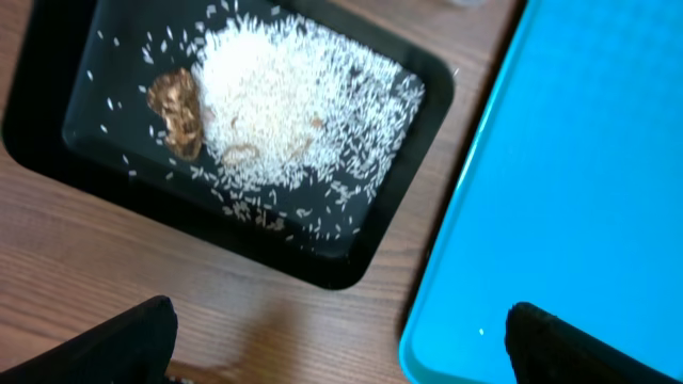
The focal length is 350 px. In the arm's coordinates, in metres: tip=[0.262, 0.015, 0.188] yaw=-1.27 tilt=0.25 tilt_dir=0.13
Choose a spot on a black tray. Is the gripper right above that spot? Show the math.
Black tray: at (56, 145)
Going straight down, the gripper lands at: (331, 185)
Gap right in the picture ≈ -0.212 m
Gap up in the picture ≈ 0.032 m
Picture right, in the arm's axes = (cos(yaw), sin(yaw)) = (cos(-1.27), sin(-1.27)) = (0.296, -0.955)
Picture up, in the arm's axes = (-sin(yaw), cos(yaw)) = (0.955, 0.296)
Move = gap right × picture right + gap up × picture up = -0.212 × (0.296, -0.955) + 0.032 × (0.955, 0.296) = (-0.032, 0.212) m
Target = tip + move = (0.262, 0.015) + (-0.032, 0.212) = (0.230, 0.227) m
Distance to move = √((-0.032)² + 0.212²) = 0.214 m
Lined up (within 0.02 m)? 0.214 ≥ 0.02, so no
